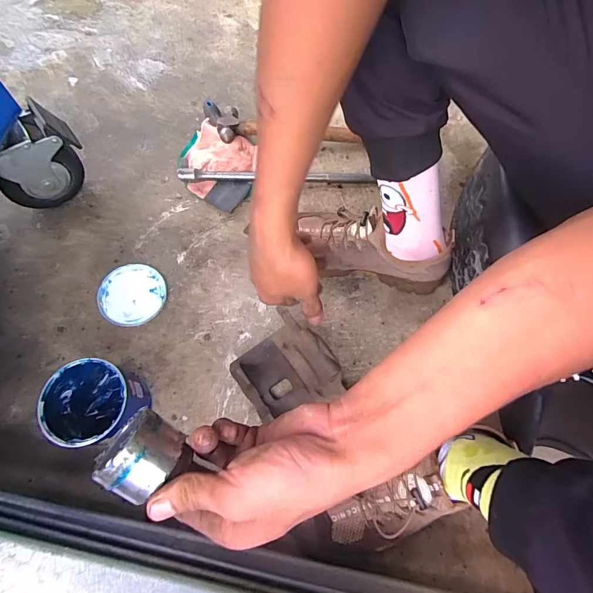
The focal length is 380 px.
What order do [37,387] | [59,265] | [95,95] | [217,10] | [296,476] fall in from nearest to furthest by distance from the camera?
[296,476]
[37,387]
[59,265]
[95,95]
[217,10]

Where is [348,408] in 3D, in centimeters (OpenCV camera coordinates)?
(3.4, 7.4, 25.1)

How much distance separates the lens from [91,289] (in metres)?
0.601

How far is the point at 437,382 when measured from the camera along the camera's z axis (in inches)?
9.35

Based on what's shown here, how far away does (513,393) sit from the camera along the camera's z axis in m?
0.234

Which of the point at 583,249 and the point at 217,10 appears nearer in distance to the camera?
the point at 583,249

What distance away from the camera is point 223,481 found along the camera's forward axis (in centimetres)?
22.9

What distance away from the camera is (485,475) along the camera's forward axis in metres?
0.362

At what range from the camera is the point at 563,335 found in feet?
0.755

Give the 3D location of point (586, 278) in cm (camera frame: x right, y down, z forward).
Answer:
(17.6, -1.1, 23.1)

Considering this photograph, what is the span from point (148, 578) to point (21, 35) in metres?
1.029

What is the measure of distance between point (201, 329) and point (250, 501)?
1.280ft

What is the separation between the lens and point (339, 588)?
0.398 metres

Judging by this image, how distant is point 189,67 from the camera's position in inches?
31.18

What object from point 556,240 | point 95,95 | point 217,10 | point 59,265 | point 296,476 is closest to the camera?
point 296,476

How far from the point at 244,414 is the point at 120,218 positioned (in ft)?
1.291

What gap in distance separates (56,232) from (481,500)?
0.702m

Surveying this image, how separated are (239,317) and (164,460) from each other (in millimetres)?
349

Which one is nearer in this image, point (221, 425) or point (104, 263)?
point (221, 425)

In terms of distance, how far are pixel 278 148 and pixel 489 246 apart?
0.329 metres

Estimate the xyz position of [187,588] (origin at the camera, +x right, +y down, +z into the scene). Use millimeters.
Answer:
(-93, 249, 324)

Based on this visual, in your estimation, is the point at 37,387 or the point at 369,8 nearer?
the point at 369,8

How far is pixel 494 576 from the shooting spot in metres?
0.474
